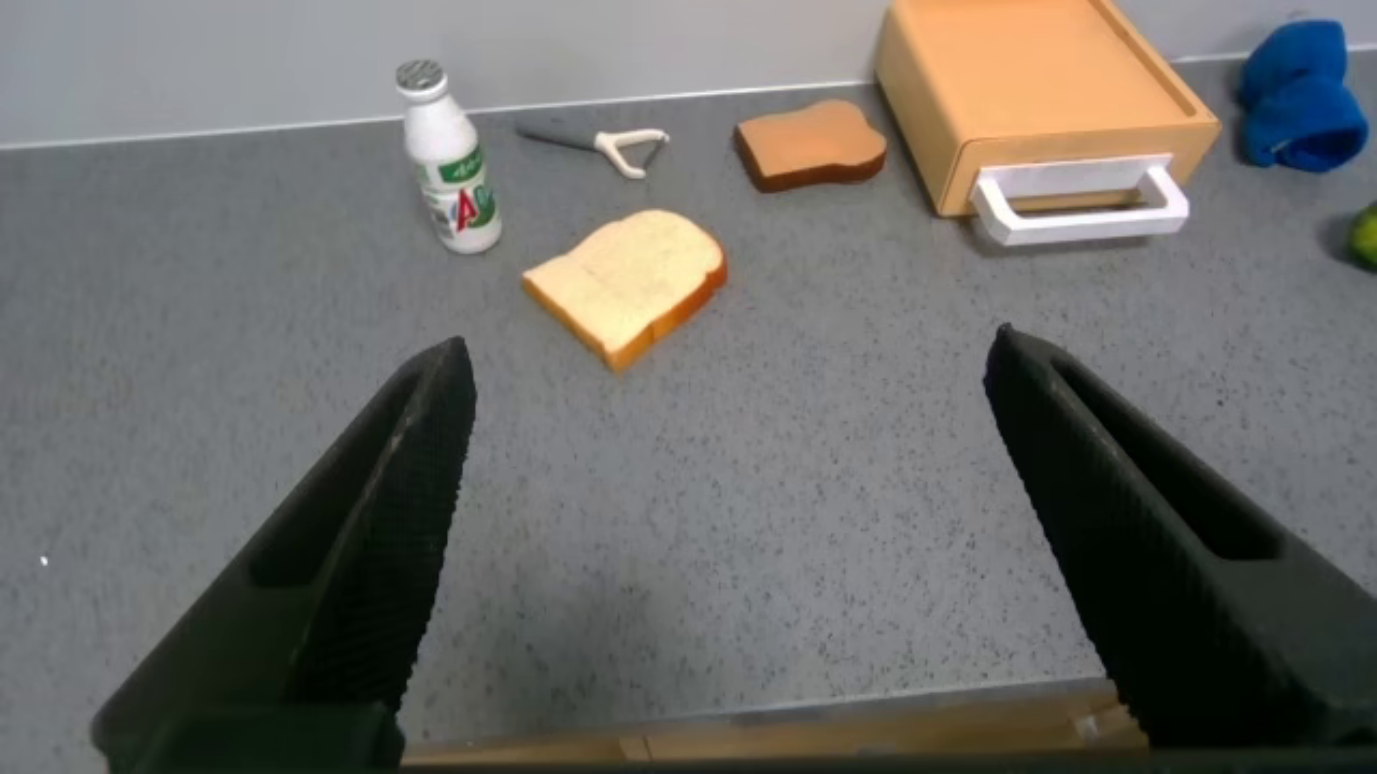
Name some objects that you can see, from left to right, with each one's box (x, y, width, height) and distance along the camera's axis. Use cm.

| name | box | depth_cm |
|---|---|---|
| white plastic bottle | [396, 60, 105, 194] | 48.7 |
| peeler | [514, 118, 155, 60] | 64.8 |
| white bread slice | [523, 211, 204, 161] | 51.4 |
| brown bread slice | [736, 99, 150, 92] | 60.0 |
| blue cloth | [1237, 19, 131, 153] | 57.1 |
| green fruit | [1349, 202, 28, 67] | 51.0 |

